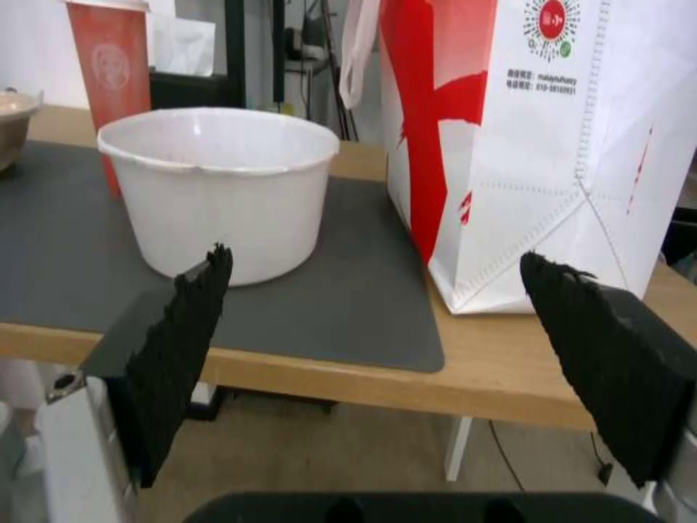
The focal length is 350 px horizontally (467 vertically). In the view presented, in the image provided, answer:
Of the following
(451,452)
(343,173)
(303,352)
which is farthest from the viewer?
(451,452)

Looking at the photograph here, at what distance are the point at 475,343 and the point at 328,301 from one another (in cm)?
13.1

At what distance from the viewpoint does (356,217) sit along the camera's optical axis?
0.476 meters

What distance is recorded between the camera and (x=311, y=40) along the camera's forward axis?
7.530 ft

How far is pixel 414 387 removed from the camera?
25.2cm

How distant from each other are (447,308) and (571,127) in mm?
149

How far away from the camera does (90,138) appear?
2.262 feet

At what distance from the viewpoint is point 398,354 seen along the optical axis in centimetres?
27.3

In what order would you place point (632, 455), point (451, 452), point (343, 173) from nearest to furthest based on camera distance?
point (632, 455) < point (343, 173) < point (451, 452)

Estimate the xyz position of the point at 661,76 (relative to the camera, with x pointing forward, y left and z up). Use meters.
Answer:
(0.264, -0.237, 0.103)

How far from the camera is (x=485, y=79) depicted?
261 millimetres

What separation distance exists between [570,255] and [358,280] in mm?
192

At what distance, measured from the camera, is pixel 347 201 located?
52.3 cm

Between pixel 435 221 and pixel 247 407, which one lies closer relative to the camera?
pixel 435 221

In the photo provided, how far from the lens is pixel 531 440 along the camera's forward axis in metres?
1.301

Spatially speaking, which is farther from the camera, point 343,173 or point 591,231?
point 343,173

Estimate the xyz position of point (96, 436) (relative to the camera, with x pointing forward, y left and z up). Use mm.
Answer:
(61, 44, -23)

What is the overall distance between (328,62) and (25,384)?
2.054 meters

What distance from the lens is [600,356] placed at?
90mm

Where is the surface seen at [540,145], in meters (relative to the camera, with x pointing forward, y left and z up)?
(0.273, -0.149, 0.067)

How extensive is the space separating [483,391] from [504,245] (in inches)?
3.94

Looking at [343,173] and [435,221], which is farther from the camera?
[343,173]

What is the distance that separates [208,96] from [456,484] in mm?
1111
